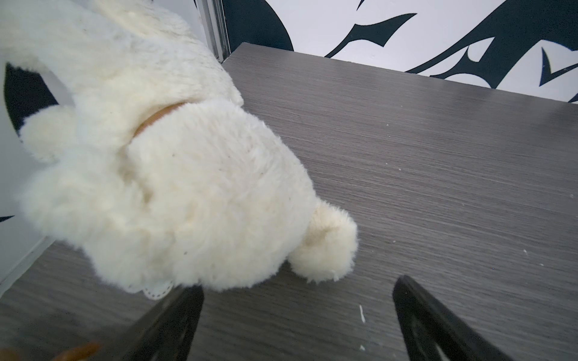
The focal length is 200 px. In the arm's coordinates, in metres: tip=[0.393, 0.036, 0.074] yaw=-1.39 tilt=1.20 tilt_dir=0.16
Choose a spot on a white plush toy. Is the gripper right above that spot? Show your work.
White plush toy: at (169, 186)
Spot straight below the gripper: (286, 314)
Offset right in the image ≈ -0.053 m
Offset up in the image ≈ 0.026 m
Image right, in the arm's axes = (cos(yaw), sin(yaw)) = (cos(-1.39), sin(-1.39)) = (0.180, -0.984)
Image up, in the arm's axes = (-sin(yaw), cos(yaw)) = (0.984, 0.180)
Move = offset right · image right + offset up · image up = -0.053 · (0.180, -0.984) + 0.026 · (0.984, 0.180) = (0.016, 0.057) m
Target = tip + move = (0.393, 0.036) + (0.016, 0.057) = (0.409, 0.093) m
Length of the move = √(0.016² + 0.057²) = 0.059 m
Lined up (within 0.02 m)? 0.059 ≥ 0.02, so no
